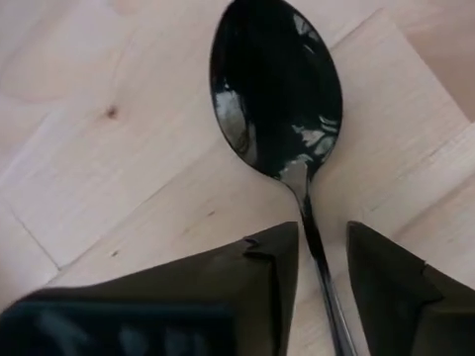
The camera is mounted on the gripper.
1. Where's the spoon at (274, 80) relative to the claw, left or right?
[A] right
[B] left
B
